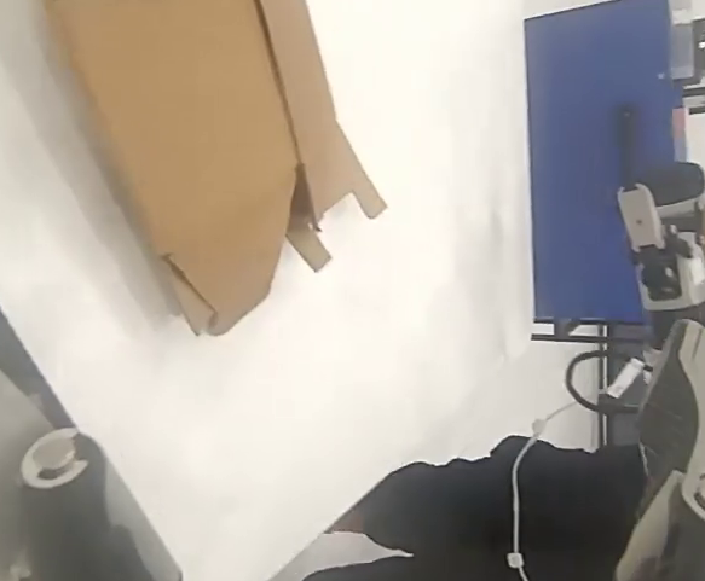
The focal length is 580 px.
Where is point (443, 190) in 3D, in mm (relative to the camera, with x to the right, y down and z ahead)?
(73, -80, 462)

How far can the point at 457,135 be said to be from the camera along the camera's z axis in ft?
1.589

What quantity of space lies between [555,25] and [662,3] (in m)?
0.126

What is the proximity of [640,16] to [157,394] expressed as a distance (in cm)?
72.8

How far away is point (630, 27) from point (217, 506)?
72.3cm

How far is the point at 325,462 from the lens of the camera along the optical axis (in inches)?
12.65

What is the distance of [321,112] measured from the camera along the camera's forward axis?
0.266 m

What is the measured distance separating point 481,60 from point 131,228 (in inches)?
16.71

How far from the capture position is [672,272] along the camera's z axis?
44.1 cm

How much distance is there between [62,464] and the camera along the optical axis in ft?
0.267

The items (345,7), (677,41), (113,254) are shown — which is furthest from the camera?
(677,41)

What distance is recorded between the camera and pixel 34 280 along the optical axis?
185 mm

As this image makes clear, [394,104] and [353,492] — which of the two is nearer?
[353,492]

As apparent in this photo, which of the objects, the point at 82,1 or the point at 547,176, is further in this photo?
the point at 547,176

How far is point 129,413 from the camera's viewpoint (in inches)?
8.47

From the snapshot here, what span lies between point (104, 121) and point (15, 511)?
0.132m

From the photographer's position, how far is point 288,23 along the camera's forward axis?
0.765 feet

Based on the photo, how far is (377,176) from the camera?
37.1 cm

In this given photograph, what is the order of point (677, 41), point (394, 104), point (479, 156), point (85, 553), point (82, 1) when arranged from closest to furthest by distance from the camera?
point (85, 553) < point (82, 1) < point (394, 104) < point (479, 156) < point (677, 41)

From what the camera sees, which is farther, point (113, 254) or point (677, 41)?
point (677, 41)

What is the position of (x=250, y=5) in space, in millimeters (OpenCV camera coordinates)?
(-37, -105, 216)

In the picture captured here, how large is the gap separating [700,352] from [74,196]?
18.9 cm

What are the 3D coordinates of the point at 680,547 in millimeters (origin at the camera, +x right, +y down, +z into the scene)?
(43, 34, 71)
